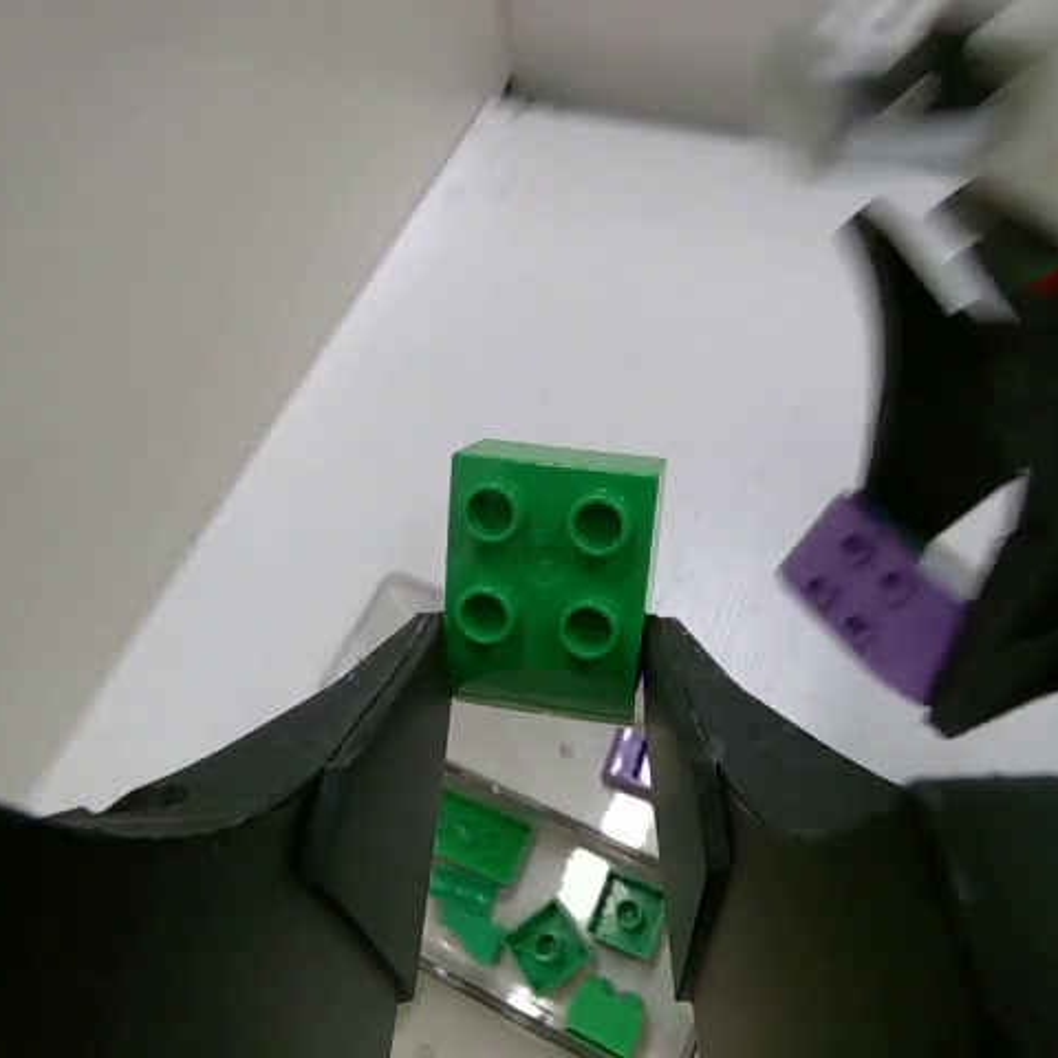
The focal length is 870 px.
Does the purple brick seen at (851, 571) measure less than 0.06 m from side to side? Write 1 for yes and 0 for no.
1
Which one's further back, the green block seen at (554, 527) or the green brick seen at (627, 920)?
green brick
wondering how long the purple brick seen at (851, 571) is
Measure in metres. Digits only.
0.053
